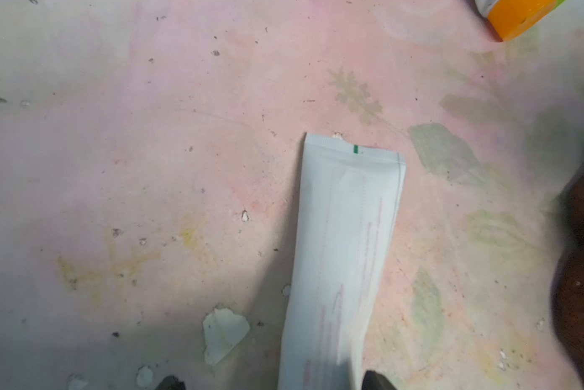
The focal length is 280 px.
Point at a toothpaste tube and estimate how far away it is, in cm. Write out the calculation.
Pixel: (345, 253)
Opposite edges: (289, 293), (374, 304)
Apparent size = √((374 − 289)² + (304 − 293)²) = 86 px
True size ≈ 3.6 cm
Distance from the camera = focal length × true size ÷ apparent size = 280 × 3.6 ÷ 86 = 11.7 cm
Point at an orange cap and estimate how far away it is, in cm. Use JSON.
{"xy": [520, 5], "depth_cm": 16.7}
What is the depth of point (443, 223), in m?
0.144
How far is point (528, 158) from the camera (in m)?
0.166
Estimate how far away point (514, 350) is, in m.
0.137
